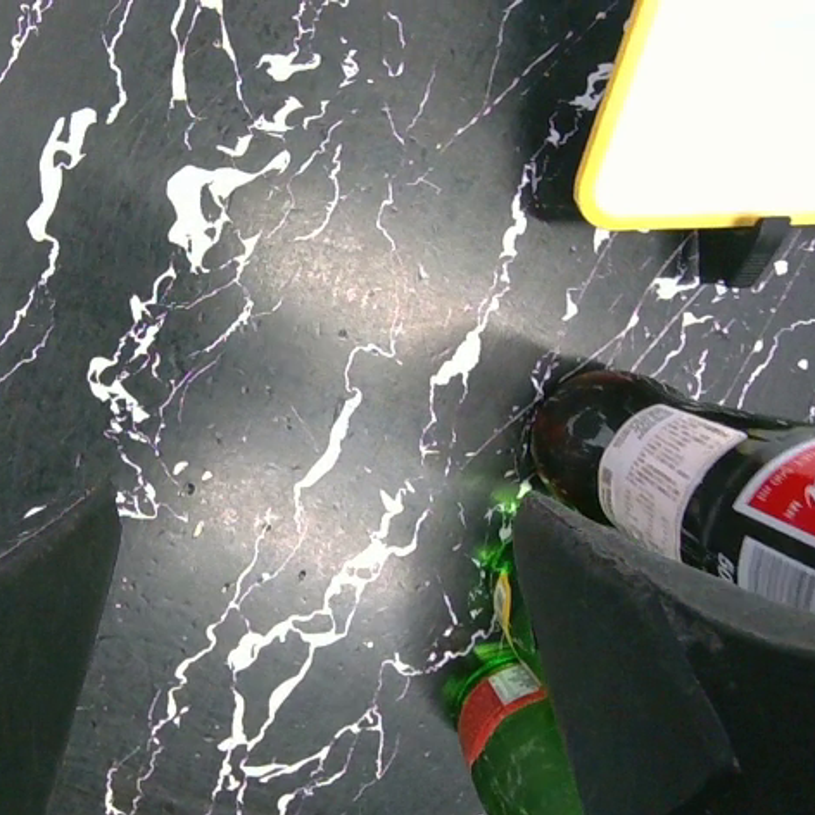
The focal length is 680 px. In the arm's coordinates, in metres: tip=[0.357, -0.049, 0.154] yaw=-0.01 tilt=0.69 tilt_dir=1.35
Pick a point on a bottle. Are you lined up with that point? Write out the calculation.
Bottle: at (760, 501)
Going straight down, the gripper lands at: (264, 399)
Error right in the picture ~ 0.118 m
Error up in the picture ~ -0.007 m
Picture right, in the arm's axes = (cos(yaw), sin(yaw)) = (cos(-0.01), sin(-0.01)) = (1.000, -0.010)
Picture up, in the arm's axes = (-sin(yaw), cos(yaw)) = (0.010, 1.000)
Move = error right * picture right + error up * picture up = 0.118 * (1.000, -0.010) + (-0.007) * (0.010, 1.000) = (0.118, -0.008) m
Goal = tip + move = (0.357, -0.049) + (0.118, -0.008) = (0.475, -0.057) m
Length of the move = sqrt(0.118**2 + (-0.008)**2) = 0.118 m
Lined up (within 0.02 m)? 0.118 >= 0.02, so no
